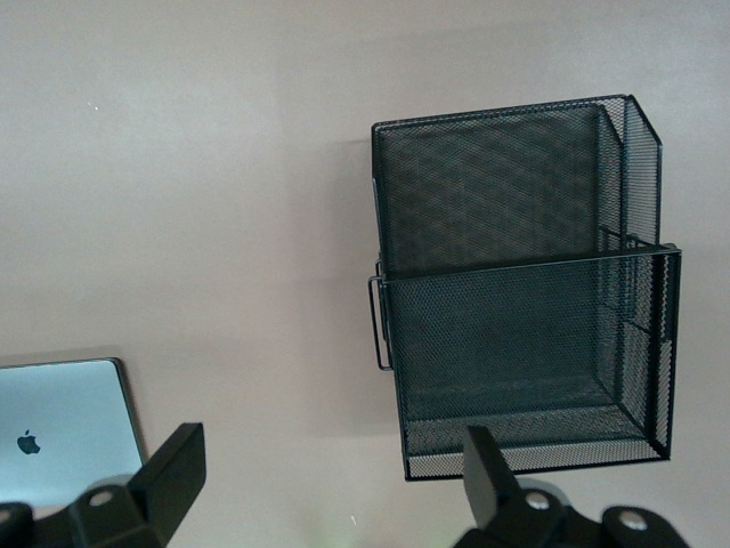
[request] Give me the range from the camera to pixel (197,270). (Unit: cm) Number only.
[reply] 53.9
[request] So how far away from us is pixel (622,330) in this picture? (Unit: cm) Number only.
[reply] 46.2
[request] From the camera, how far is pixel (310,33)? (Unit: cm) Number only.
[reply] 47.0
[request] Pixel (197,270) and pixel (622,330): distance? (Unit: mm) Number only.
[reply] 487
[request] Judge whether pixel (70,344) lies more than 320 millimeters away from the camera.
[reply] yes
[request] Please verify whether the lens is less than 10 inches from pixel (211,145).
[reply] no
